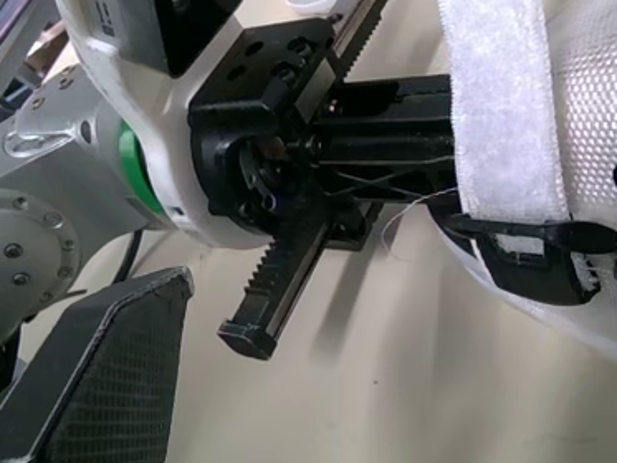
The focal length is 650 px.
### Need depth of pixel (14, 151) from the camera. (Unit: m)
0.216

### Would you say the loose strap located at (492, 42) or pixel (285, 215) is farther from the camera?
pixel (285, 215)

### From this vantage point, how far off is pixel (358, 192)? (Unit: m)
0.179

